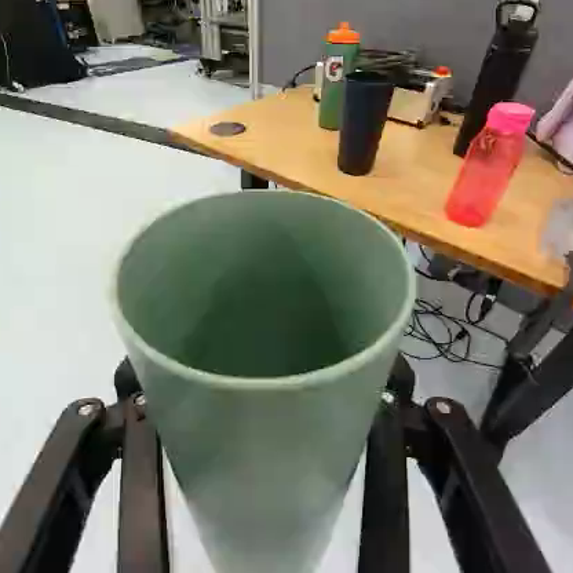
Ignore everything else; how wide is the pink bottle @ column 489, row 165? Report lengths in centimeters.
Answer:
6.7cm
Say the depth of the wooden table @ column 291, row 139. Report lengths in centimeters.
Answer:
76.2cm
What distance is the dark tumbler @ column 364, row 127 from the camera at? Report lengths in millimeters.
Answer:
558mm
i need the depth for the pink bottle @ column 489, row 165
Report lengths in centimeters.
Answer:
44.3cm
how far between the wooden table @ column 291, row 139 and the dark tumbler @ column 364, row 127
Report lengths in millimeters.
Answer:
237mm
